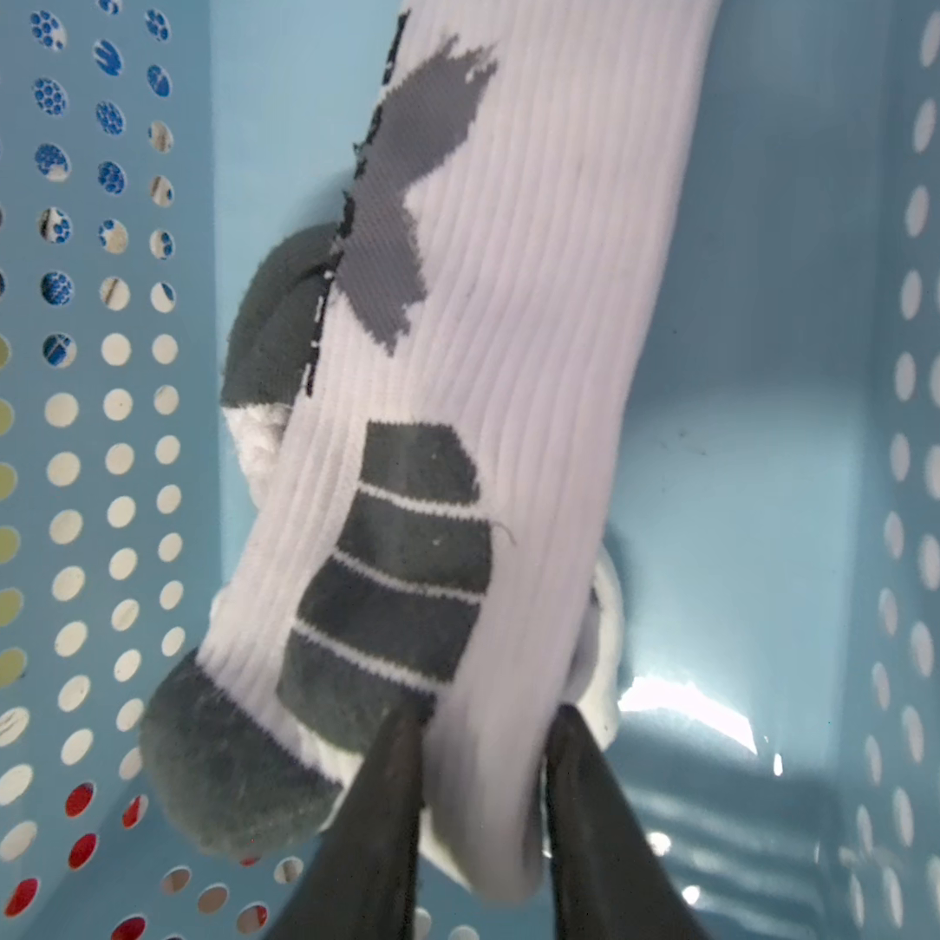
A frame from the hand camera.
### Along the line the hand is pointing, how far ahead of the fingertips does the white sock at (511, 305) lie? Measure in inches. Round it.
Still 2 inches.

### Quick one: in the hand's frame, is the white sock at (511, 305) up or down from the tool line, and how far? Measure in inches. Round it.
Move 2 inches up.

